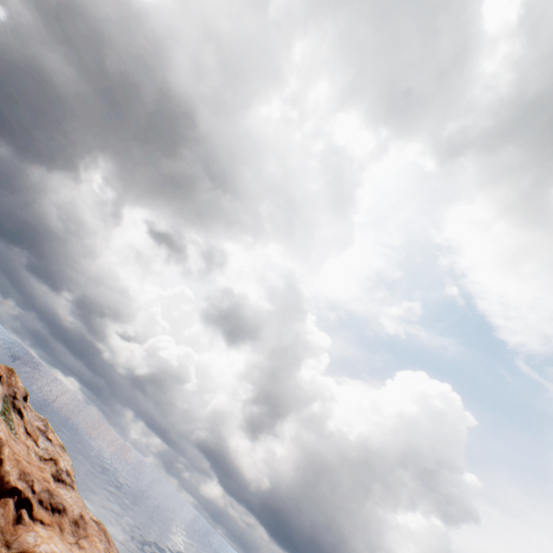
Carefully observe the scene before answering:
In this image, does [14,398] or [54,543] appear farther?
[14,398]

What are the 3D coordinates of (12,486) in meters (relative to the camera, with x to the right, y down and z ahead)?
(-27.98, 22.21, 29.31)

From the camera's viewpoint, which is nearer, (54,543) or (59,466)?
(54,543)

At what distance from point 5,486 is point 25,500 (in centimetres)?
292

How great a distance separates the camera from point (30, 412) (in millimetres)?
44469

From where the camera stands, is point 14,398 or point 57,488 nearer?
point 57,488

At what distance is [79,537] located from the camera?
34.5 m

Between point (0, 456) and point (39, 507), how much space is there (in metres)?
8.00

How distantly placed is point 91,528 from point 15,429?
1715cm

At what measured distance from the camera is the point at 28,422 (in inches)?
1688

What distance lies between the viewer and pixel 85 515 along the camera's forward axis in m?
37.2

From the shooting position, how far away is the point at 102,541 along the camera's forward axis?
37.3 metres

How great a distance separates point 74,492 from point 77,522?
1054 cm

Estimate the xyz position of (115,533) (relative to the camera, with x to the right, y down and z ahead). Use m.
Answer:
(-46.37, 73.97, 79.56)

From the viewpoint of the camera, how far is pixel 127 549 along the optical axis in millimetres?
77500

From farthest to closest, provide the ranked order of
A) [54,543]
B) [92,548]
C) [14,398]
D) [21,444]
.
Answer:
[14,398], [21,444], [92,548], [54,543]

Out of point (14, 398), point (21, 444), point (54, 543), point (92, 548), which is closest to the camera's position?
point (54, 543)

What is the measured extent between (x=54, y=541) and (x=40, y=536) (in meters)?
2.00

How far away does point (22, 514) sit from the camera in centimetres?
2927

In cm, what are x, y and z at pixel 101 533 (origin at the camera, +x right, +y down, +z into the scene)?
(-2411, 3542, 3809)

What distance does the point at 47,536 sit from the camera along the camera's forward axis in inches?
1188

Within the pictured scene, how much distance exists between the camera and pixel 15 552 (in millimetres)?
26344

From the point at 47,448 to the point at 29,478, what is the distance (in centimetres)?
1542
